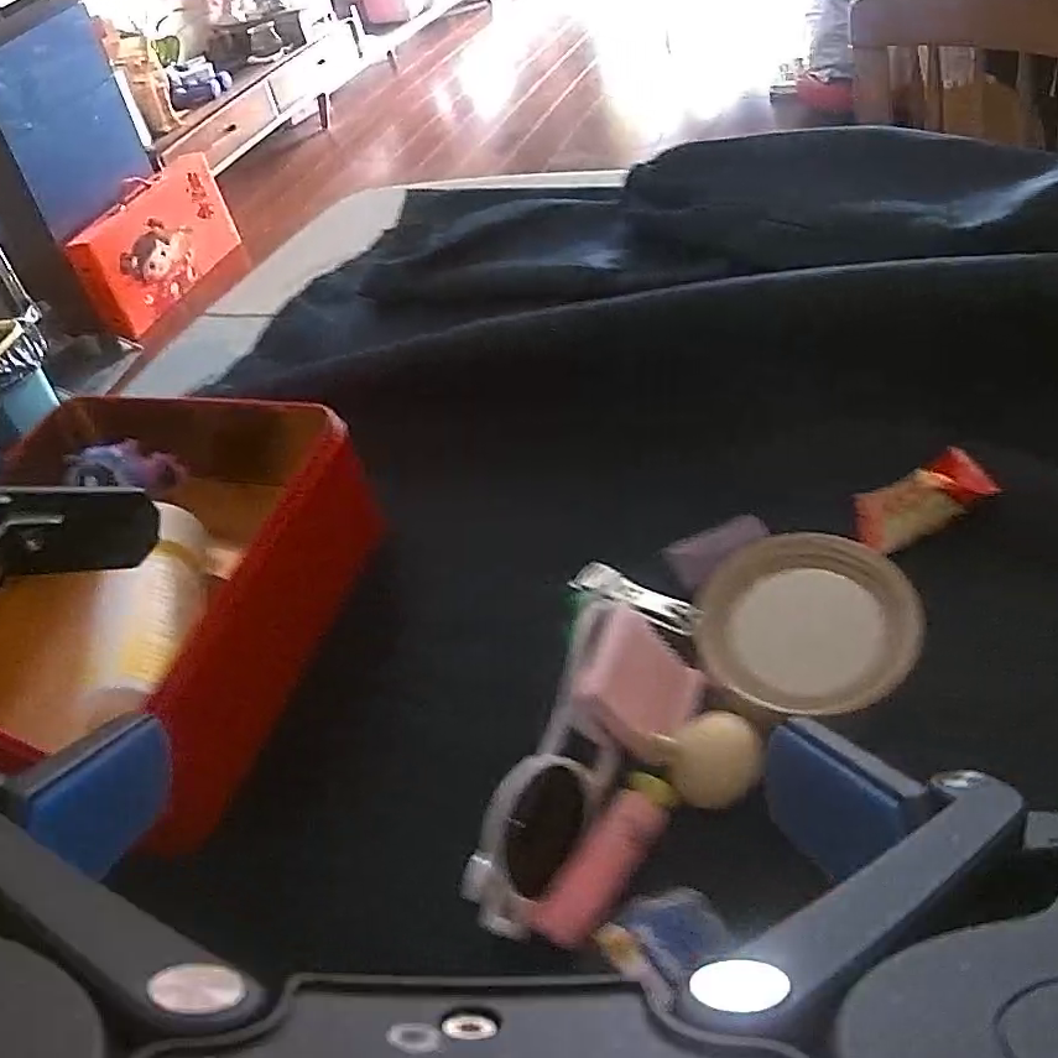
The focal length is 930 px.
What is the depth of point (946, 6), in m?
0.780
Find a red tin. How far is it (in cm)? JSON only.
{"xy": [270, 631], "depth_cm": 33.8}
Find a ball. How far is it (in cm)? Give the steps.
Location: (718, 757)
Edges: (672, 787), (760, 731)
Size in pixels = √((760 - 672)² + (787 - 731)²) = 104 px
Physical size ≈ 3.2 cm
Distance from the camera = focal length · physical size / size in pixels = 930 · 3.2 / 104 = 28.6 cm
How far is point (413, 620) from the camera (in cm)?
36.8
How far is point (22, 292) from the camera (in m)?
2.085
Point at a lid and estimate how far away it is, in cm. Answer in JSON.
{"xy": [814, 625], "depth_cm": 29.4}
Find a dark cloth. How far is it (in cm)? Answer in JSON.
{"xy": [1049, 359], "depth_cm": 34.2}
